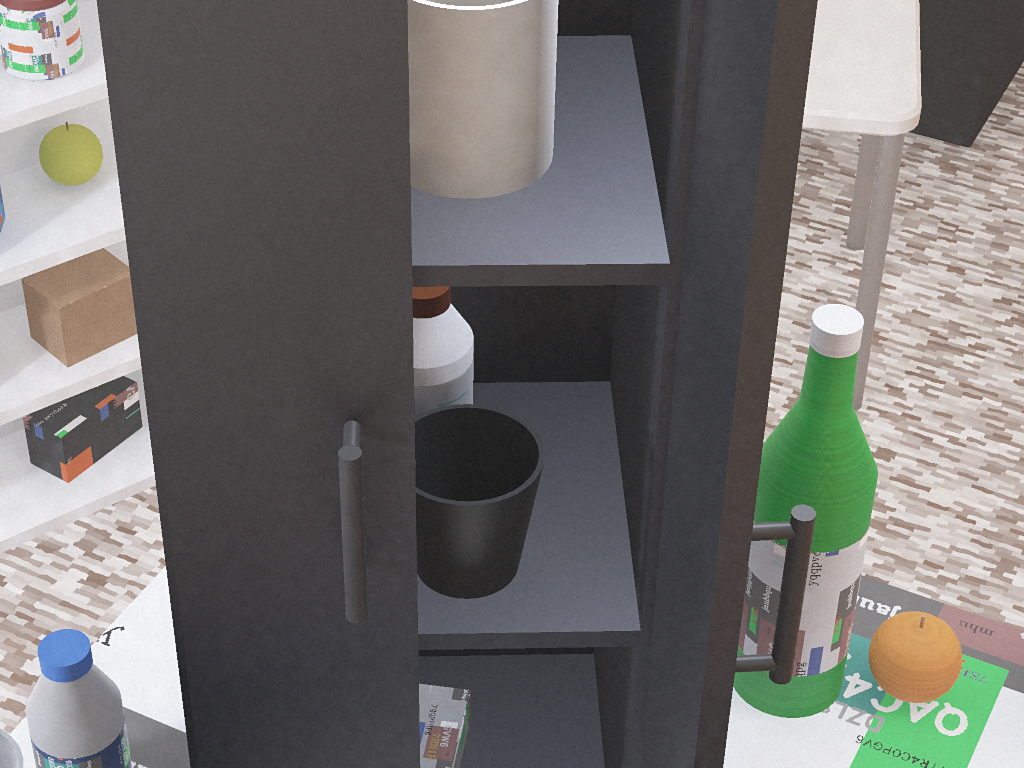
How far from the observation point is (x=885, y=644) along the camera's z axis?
1.342 m

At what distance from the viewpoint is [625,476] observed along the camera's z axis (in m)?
1.142

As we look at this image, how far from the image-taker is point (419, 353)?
1.101 meters

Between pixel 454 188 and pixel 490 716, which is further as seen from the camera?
pixel 490 716

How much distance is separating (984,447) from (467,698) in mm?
1539

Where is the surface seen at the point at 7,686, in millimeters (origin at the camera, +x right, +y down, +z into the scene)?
(-576, 345, 2338)

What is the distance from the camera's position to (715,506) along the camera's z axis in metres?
0.869

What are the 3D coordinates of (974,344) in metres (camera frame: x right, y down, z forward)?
(0.649, -0.055, 2.871)

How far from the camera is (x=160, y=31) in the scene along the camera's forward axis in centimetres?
82.3

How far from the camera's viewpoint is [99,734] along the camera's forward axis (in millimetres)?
1190

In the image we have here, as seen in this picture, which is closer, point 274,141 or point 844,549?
point 274,141

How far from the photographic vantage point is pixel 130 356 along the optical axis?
2.480 m

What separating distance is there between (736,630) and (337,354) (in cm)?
21.7

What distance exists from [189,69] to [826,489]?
21.51 inches

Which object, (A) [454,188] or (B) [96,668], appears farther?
(B) [96,668]

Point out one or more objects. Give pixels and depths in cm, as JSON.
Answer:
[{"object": "bottle", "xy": [841, 495], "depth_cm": 123.5}, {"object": "cup", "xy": [473, 470], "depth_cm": 110.7}]

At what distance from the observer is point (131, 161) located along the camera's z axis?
0.860 m

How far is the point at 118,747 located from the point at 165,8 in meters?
0.547
